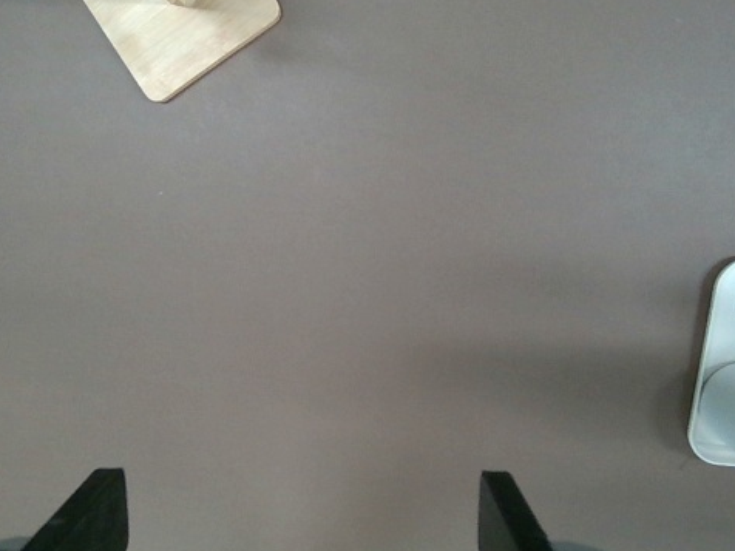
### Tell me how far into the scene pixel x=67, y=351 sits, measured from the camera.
Around 65.0 cm.

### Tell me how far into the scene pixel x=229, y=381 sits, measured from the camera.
Around 65.1 cm.

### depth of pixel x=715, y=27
Around 58.1 cm.

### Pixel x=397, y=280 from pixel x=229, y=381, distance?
Around 21.6 cm.

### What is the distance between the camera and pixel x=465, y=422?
Around 65.1 cm.

